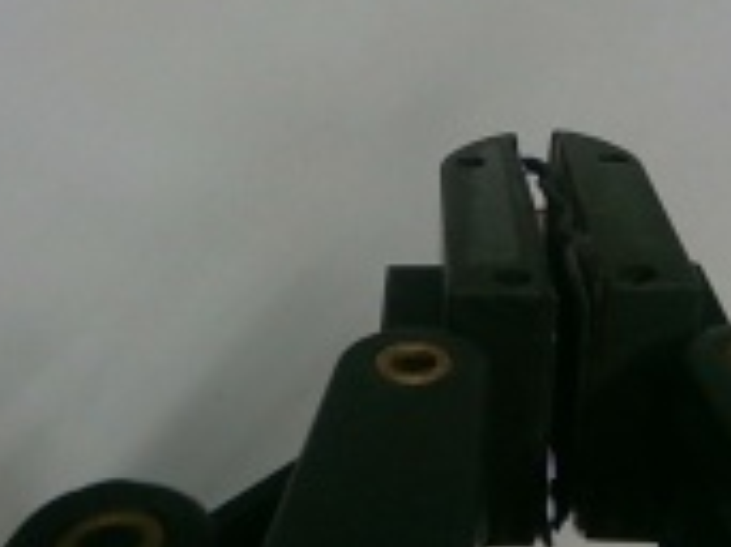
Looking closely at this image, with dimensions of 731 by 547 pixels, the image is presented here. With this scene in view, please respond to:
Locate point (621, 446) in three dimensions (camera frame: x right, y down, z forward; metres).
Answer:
(0.023, 0.015, 0.083)

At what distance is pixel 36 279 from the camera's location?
20.3 centimetres

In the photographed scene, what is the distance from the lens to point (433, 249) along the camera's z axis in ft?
0.66

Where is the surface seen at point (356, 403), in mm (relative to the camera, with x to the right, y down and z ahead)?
(0, 10, 71)

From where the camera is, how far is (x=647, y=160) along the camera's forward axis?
8.05 inches

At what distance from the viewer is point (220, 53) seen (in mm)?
221

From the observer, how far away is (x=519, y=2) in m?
0.22

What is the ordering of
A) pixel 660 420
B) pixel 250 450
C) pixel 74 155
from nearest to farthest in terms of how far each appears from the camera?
1. pixel 660 420
2. pixel 250 450
3. pixel 74 155

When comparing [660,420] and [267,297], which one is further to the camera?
[267,297]

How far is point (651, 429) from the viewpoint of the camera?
0.268 feet

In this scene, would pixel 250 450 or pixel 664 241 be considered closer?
pixel 664 241

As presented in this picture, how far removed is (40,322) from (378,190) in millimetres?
76

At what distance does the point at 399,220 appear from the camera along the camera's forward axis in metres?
0.20

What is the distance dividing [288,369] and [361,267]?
0.086ft

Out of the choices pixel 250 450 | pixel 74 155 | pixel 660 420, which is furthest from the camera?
pixel 74 155

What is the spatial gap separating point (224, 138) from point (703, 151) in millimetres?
109

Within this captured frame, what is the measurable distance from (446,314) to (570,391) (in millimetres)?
14

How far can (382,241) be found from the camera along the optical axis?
0.661ft

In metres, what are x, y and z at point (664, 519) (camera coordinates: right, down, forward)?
(0.026, 0.021, 0.081)

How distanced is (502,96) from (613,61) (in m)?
0.03

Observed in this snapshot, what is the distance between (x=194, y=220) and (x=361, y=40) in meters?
0.06

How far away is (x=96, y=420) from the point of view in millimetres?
192
